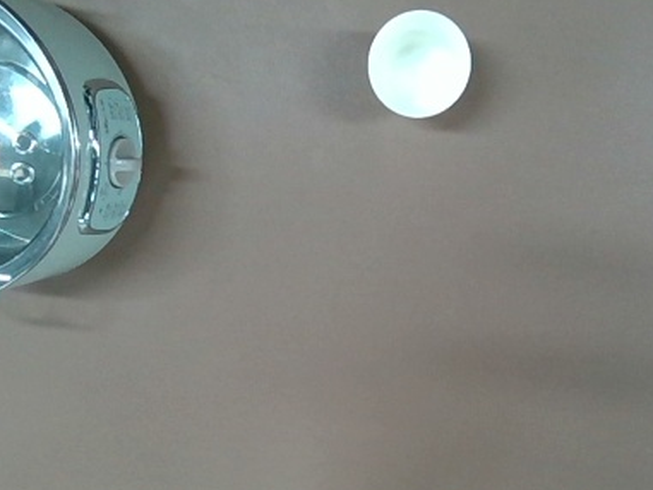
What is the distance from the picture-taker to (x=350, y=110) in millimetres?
602

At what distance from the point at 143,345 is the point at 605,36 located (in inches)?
20.04

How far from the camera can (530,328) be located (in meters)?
0.607

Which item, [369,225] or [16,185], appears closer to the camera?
[16,185]

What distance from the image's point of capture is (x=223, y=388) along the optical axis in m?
0.655

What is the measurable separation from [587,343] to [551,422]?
8.5 centimetres

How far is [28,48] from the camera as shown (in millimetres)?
494

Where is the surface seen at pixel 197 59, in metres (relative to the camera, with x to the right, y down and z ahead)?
(-0.114, -0.165, 0.613)

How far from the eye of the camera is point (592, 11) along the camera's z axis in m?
0.563

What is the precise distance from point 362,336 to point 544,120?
0.255m

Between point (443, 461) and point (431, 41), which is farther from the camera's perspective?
point (443, 461)

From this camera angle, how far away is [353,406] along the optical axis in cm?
64.1

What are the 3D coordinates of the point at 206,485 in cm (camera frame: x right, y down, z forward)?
(-12.4, 24.8, 67.3)

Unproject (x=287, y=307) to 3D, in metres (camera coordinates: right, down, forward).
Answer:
(-0.037, 0.060, 0.635)

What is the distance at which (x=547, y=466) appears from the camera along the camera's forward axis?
624mm

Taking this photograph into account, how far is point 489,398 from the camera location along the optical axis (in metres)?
0.622

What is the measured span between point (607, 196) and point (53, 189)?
18.18 inches

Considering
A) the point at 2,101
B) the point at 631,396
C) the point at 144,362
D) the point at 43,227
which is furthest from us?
the point at 144,362

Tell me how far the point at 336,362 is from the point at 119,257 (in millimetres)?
232

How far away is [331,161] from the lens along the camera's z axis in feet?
2.002

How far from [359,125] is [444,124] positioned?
0.076m

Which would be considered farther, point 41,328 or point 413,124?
point 41,328

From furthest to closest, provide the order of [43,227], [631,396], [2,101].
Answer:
[631,396], [2,101], [43,227]
